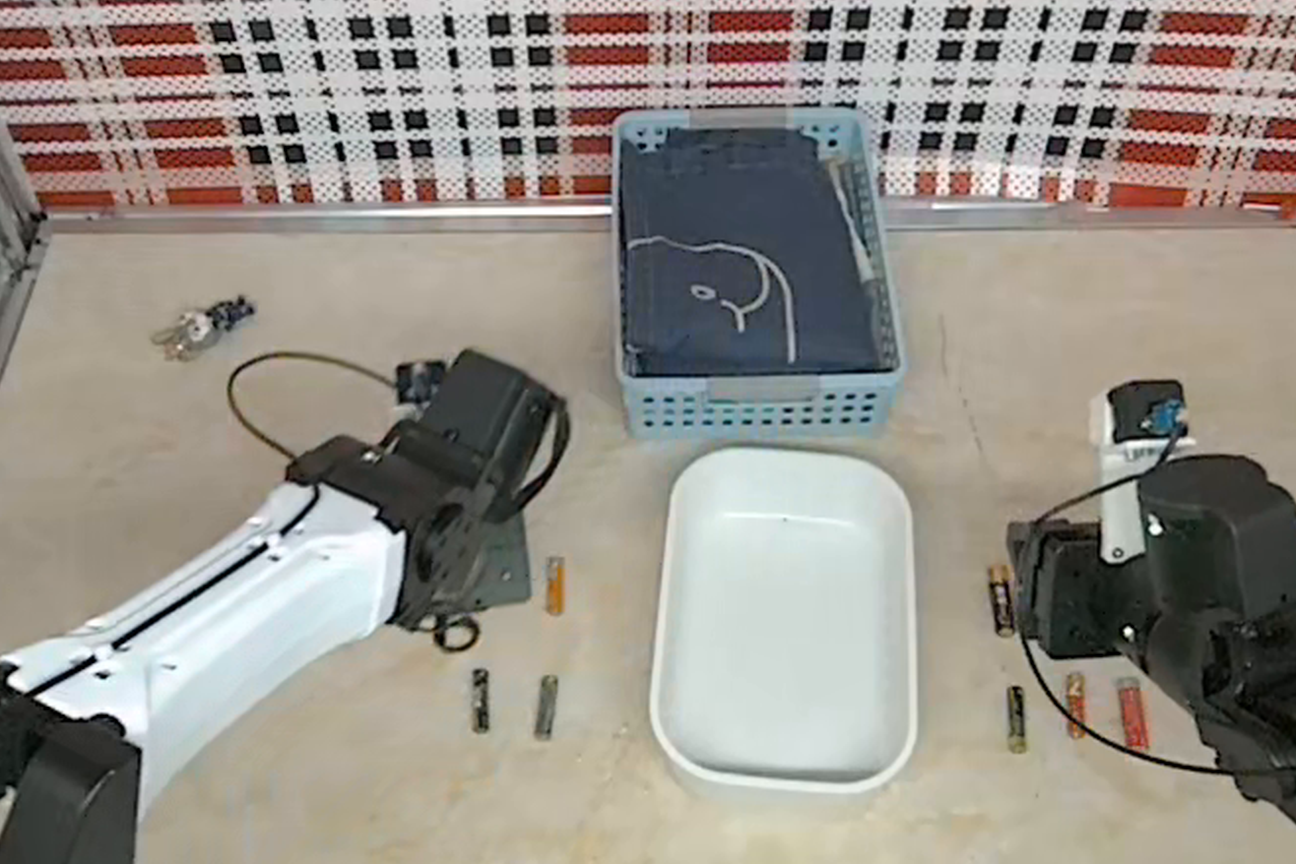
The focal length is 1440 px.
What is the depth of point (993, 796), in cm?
91.1
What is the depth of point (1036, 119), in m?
1.241
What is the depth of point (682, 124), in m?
1.213
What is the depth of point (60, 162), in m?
1.248
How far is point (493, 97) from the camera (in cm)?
120.8
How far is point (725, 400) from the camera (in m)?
1.049
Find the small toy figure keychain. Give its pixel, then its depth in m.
(180, 337), 1.130 m
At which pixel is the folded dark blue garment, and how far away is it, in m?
(745, 248), 1.097 m
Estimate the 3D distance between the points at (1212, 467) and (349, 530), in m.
0.392
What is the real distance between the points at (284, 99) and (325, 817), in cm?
59.5
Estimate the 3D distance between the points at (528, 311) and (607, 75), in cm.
20.7
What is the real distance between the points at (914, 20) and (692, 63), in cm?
18.2
